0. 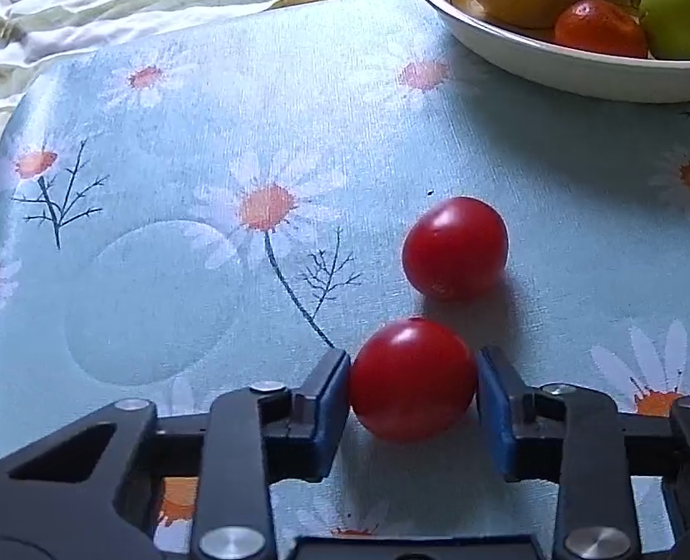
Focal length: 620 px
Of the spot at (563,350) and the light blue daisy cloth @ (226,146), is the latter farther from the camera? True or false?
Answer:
true
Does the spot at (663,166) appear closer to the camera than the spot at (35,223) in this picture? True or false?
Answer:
true
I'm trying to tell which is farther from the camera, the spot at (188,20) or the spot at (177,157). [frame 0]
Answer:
the spot at (188,20)
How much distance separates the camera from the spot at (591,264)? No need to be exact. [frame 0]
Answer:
19 centimeters
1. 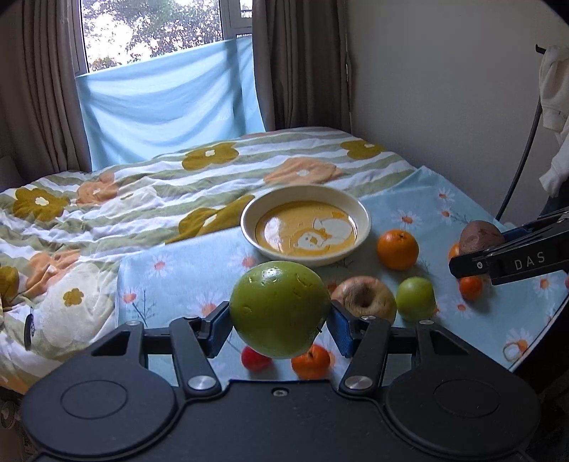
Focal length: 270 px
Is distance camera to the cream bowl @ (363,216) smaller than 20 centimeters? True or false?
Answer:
false
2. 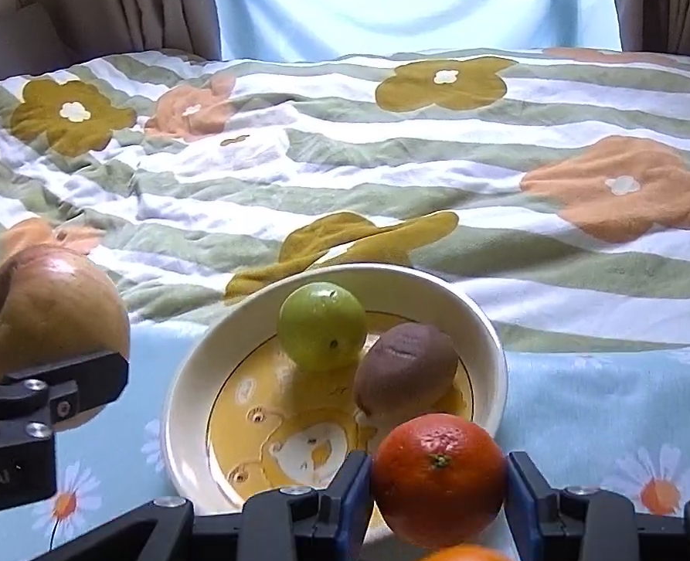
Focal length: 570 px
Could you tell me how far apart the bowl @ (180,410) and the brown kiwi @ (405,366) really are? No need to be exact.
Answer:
14 centimeters
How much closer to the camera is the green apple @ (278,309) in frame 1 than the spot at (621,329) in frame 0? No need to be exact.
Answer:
6 centimeters
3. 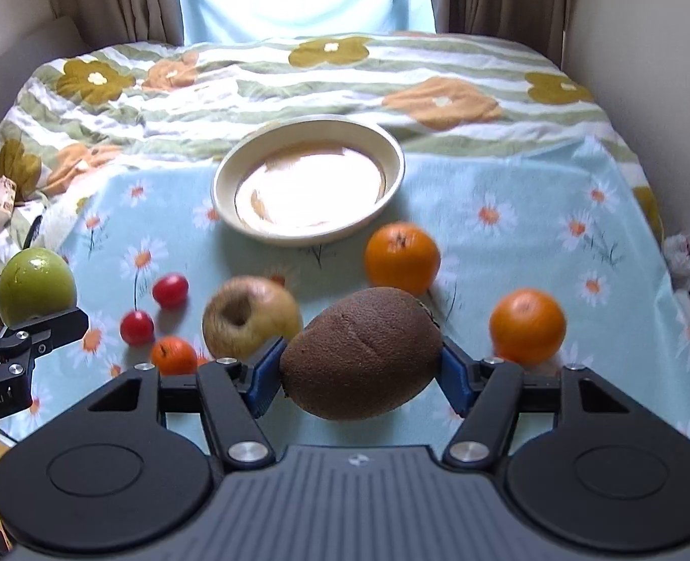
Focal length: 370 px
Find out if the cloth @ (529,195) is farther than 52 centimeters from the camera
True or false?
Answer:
false
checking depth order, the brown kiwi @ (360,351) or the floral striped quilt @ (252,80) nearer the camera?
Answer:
the brown kiwi
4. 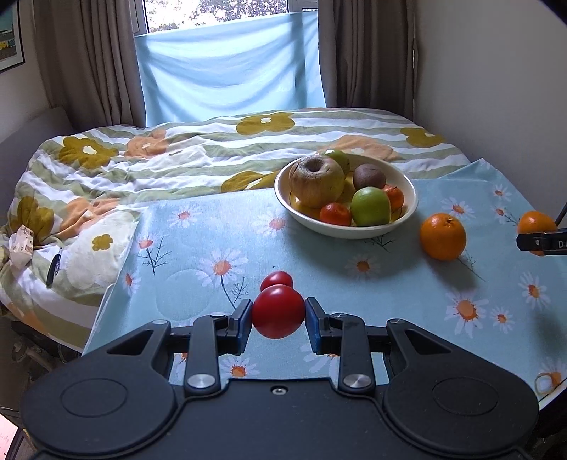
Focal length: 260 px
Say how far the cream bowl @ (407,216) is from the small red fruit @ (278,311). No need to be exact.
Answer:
23 centimeters
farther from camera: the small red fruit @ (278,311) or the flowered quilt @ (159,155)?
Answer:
the flowered quilt
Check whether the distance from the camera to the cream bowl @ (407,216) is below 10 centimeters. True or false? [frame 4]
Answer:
false
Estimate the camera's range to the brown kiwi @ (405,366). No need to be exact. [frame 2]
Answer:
31 centimeters
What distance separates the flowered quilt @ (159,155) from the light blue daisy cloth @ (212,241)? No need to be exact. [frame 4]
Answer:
88 centimeters
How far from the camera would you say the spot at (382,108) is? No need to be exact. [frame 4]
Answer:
137 centimeters
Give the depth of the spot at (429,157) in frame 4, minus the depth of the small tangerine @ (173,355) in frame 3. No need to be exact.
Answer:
55 centimeters
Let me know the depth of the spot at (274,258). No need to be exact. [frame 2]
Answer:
82 centimeters
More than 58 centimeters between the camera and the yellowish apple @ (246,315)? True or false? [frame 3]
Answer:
false
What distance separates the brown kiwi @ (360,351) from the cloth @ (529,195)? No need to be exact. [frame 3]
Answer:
34 centimeters
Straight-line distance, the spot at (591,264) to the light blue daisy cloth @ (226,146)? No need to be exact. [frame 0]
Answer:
15 centimeters
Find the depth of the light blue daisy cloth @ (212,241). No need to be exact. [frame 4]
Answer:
34 centimeters
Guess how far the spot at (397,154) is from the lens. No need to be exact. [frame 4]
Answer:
85 centimeters
